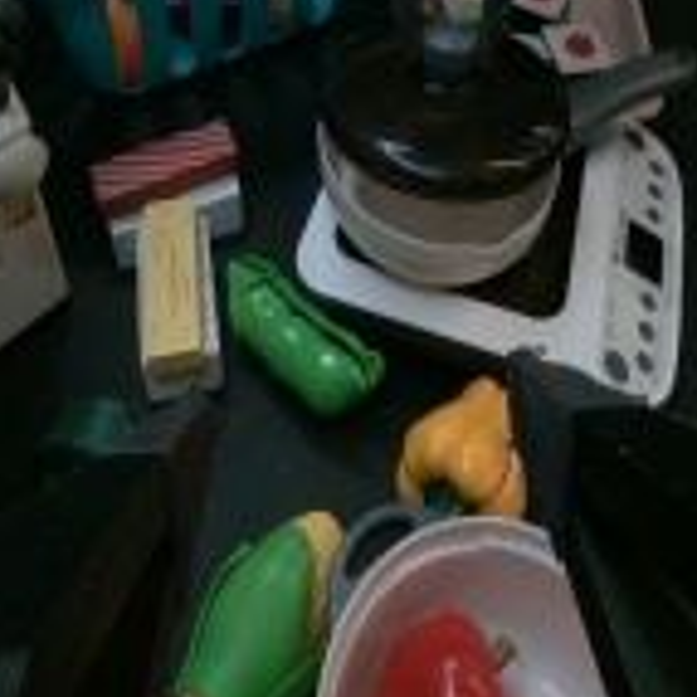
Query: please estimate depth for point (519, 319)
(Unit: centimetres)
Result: Roughly 31.1 centimetres from the viewpoint.
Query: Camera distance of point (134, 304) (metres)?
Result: Maybe 0.356 metres.
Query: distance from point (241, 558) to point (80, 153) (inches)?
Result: The distance is about 8.4 inches.
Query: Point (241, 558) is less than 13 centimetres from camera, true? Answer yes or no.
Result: No.
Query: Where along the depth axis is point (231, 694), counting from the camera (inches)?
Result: 9.6 inches from the camera.
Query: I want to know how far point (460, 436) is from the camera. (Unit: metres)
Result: 0.279 metres from the camera.
